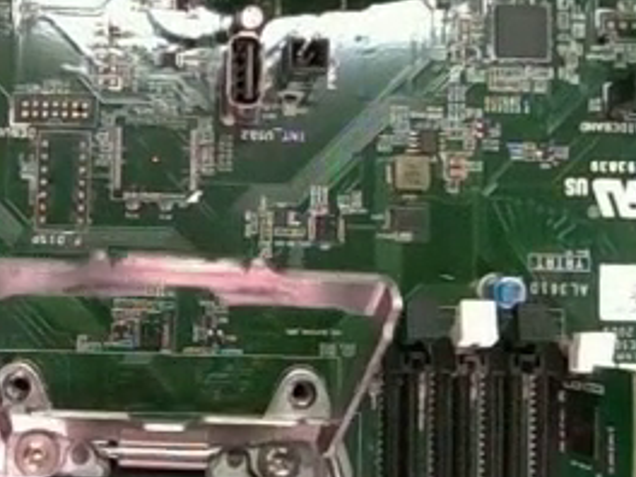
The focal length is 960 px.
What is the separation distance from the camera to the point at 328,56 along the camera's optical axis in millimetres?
194

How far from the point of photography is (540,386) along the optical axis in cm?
19.3

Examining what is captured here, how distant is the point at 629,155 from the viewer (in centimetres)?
20.7

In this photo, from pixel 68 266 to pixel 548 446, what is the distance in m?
0.100

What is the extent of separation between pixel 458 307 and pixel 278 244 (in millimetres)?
37

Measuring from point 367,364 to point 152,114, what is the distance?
66mm

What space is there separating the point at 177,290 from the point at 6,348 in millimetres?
36

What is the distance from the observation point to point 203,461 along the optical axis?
0.181m

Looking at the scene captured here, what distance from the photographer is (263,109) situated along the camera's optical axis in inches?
7.64

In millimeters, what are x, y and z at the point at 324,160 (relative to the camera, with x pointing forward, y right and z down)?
(196, 1, -16)

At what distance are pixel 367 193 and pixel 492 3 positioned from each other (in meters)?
0.048

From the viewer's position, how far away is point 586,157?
0.205 meters

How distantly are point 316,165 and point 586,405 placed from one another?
0.068m

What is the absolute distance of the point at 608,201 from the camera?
0.672 ft

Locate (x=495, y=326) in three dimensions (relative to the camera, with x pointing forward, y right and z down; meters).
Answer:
(0.180, 0.031, 0.016)

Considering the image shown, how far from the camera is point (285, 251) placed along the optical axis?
19.3 cm

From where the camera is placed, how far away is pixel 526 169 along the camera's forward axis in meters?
0.203

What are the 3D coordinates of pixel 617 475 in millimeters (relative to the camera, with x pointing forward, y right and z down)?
(172, 50, 41)
